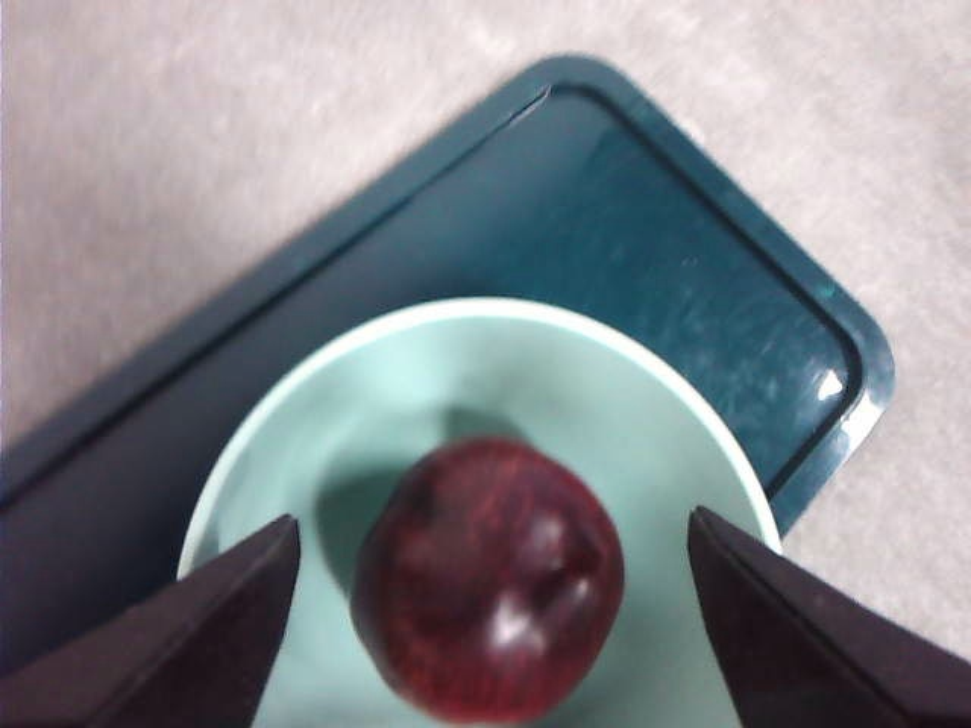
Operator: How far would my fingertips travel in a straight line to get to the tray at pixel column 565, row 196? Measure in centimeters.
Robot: 14.0 centimeters
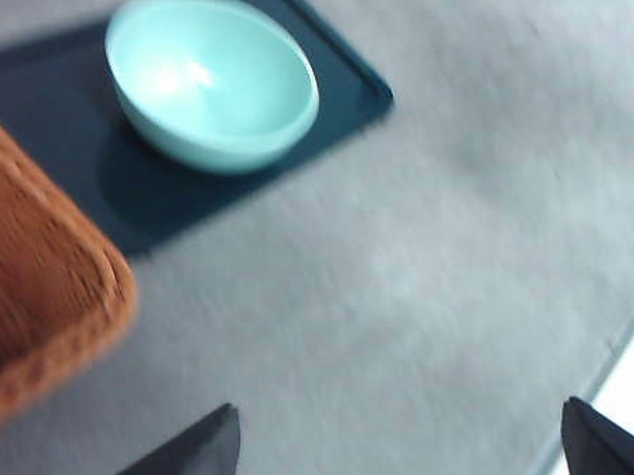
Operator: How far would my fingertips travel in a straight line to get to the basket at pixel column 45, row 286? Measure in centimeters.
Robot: 25.2 centimeters
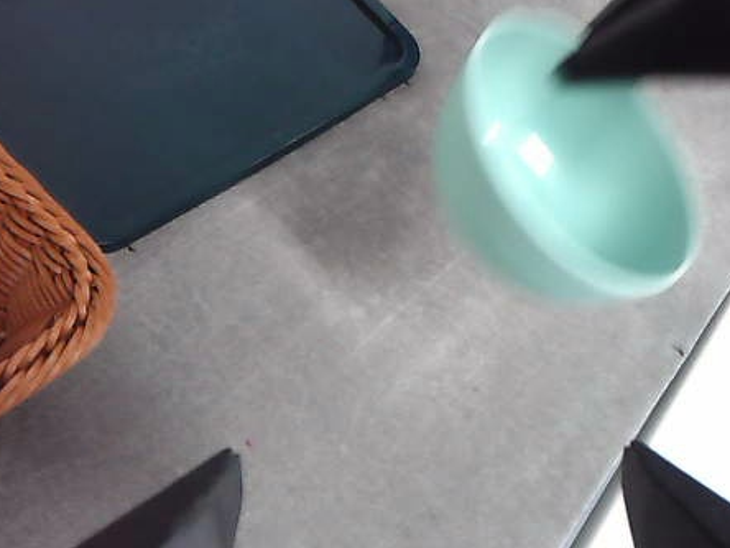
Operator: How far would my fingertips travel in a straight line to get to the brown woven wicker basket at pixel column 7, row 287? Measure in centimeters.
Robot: 25.1 centimeters
